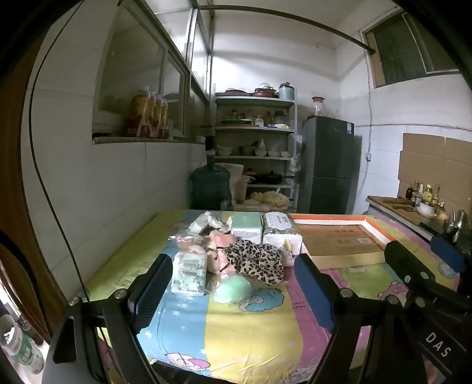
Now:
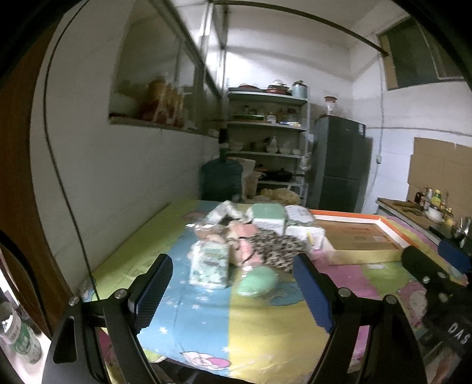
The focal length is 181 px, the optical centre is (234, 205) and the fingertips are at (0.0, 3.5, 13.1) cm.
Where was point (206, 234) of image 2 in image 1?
[188, 244]
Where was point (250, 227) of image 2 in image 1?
[227, 237]
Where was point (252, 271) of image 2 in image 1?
[227, 280]
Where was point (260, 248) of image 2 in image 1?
[233, 258]
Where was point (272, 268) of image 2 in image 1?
[245, 276]
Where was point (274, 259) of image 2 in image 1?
[247, 268]
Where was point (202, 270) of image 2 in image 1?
[182, 280]
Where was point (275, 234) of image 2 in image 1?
[249, 244]
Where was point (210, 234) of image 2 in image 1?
[191, 245]
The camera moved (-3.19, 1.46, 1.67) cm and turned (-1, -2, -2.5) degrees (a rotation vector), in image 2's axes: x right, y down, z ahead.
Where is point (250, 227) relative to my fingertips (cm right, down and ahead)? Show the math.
In image 1: (227, 237)
Lens distortion: small
Corrected for the turn = (227, 237) rotated by (1, 2, 2.5) degrees = (232, 234)
Disparity in x = 232 − 250 = -18 px
Pixels from centre = 232 − 234 = -2 px
Depth = (focal length × move right − pixels from centre × move ahead) / disparity = (181 × (-3.19) − (-2) × 1.67) / (-18) = (-577.39 − (-3.34)) / (-18) = -574.05 / (-18) = 31.9 cm
Right of the camera ≈ 2.8 cm
Down from the camera ≈ 3.7 cm
Offset = (right, down, depth) − fingertips = (2.8, 3.7, 31.9) − (0.0, 3.5, 13.1) = (2.8, 0.2, 18.8) cm
Between the fingers? no
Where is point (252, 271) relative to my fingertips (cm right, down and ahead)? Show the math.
In image 1: (227, 280)
Lens distortion: too large to triangulate
Estimated depth ≈ 23.8 cm
Right of the camera ≈ 2.6 cm
Down from the camera ≈ 9.1 cm
Offset = (right, down, depth) − fingertips = (2.6, 9.1, 23.8) − (0.0, 3.5, 13.1) = (2.6, 5.6, 10.7) cm
Between the fingers? no
